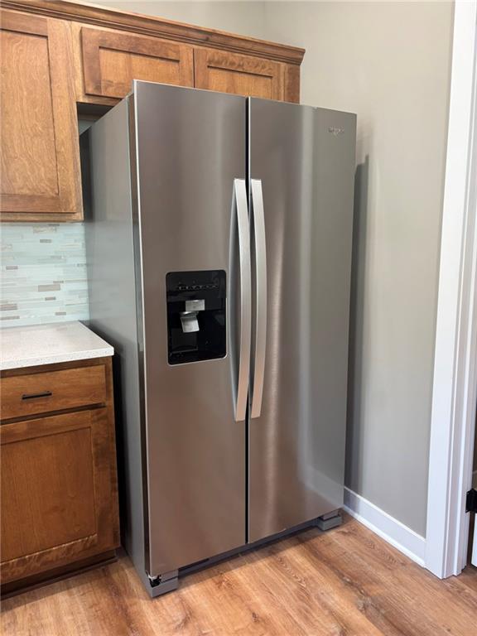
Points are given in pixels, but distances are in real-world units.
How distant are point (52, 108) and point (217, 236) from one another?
0.83 meters

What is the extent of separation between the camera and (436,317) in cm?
179

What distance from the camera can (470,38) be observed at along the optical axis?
5.12ft

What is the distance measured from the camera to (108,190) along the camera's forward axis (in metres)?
1.80

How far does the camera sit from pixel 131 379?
1.74 m

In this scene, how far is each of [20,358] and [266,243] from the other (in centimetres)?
94

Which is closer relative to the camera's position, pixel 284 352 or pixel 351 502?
pixel 284 352

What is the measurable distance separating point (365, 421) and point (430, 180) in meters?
1.06

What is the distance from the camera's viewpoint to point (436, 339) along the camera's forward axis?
1781 millimetres

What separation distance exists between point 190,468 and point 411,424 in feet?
2.95

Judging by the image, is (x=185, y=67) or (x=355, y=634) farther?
(x=185, y=67)

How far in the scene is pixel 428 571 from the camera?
1898 millimetres

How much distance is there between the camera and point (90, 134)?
1.96 meters

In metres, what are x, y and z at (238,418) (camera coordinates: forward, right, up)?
(1.81, 0.00, -0.38)

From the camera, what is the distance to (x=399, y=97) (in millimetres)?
1862

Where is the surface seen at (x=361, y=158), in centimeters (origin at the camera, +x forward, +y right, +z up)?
(208, 53, 69)

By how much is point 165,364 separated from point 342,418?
2.92 feet

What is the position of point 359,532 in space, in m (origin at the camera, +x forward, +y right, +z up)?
(2.16, 0.54, -0.96)

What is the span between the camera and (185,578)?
188 centimetres

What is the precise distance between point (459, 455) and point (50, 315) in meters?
1.82

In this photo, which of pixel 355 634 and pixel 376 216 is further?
pixel 376 216
